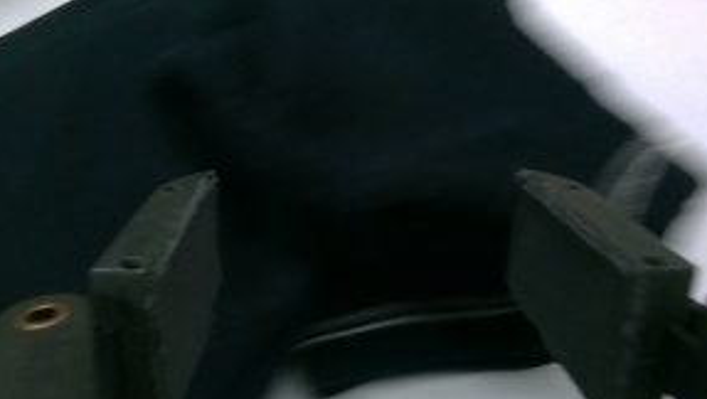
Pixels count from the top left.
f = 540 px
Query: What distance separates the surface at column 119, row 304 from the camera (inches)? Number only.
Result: 2.6
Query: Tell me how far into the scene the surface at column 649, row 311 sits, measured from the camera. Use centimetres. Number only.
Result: 7.1
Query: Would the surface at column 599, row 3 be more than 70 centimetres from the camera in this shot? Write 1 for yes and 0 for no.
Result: 0
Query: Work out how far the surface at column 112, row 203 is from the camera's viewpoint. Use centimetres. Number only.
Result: 20.3
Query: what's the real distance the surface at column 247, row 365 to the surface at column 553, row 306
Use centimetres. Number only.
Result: 10.9
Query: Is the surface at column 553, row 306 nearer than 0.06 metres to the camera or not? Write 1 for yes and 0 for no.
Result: 0
